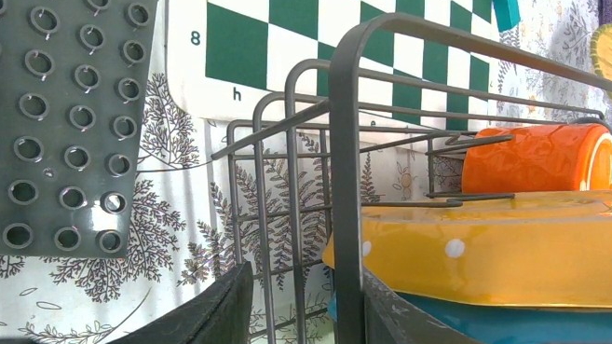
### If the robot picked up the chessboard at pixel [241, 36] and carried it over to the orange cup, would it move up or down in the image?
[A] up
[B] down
B

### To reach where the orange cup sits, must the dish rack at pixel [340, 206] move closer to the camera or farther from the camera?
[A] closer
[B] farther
B

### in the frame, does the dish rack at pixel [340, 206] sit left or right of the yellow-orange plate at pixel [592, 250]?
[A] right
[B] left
B

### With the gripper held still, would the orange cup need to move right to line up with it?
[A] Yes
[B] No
B

